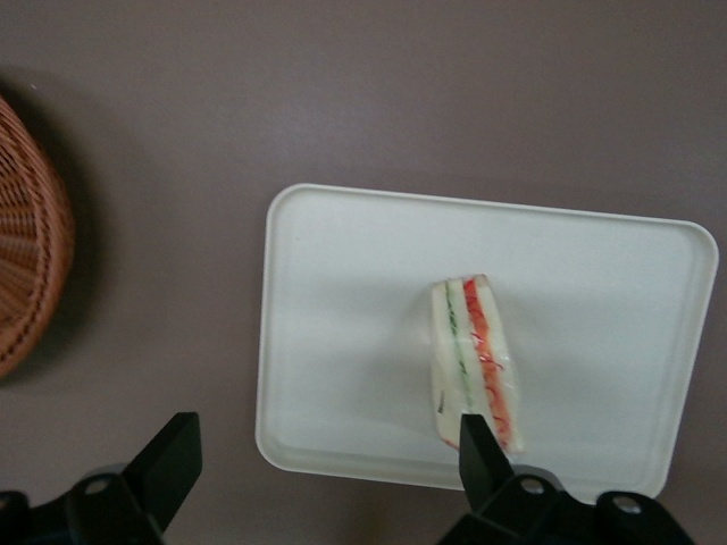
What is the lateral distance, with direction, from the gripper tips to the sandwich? Right by 10cm.
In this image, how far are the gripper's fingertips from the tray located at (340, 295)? ~23cm.
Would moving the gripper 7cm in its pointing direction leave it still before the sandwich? Yes.
